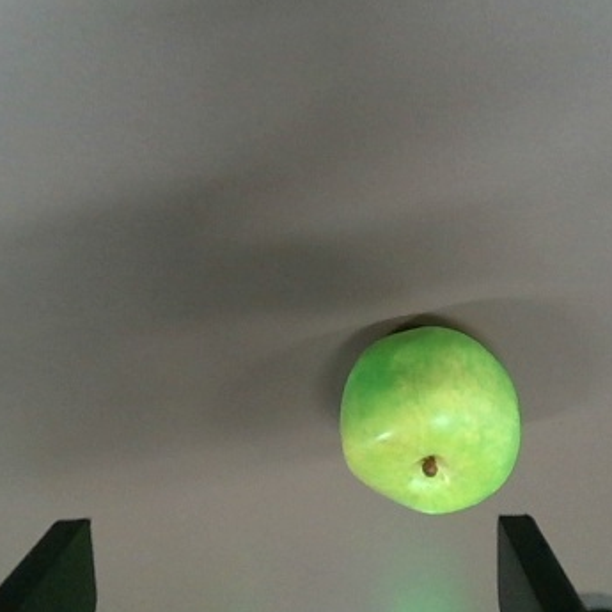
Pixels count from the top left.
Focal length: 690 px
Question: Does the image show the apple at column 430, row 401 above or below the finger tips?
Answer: In the image, the apple at column 430, row 401 is above the finger tips.

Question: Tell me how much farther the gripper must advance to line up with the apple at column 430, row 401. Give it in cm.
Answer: The forward distance from the fingertips along the approach axis to the apple at column 430, row 401 is 11.9cm.

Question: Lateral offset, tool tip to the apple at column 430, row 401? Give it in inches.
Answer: Compared with the fingertips, the apple at column 430, row 401 sits off to the side by 1.9in right.

